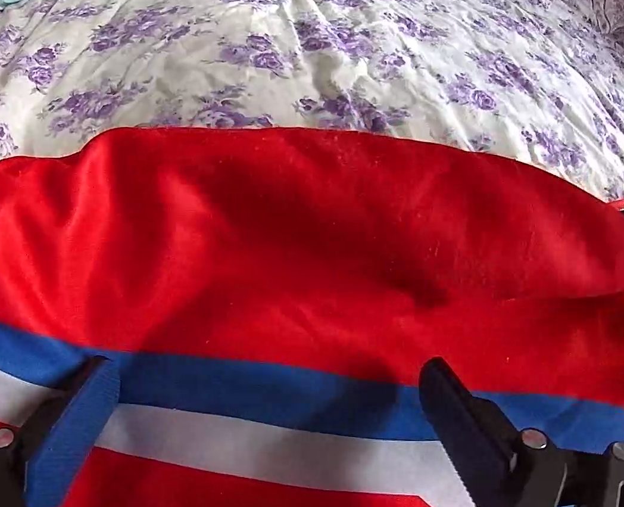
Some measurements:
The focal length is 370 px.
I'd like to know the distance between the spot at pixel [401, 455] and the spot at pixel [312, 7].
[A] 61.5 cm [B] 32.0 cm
B
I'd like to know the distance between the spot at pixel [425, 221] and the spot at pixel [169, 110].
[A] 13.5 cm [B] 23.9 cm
A
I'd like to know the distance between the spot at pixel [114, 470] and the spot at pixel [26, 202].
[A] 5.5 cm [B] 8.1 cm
B
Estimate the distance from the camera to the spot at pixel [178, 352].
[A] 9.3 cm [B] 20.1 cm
A
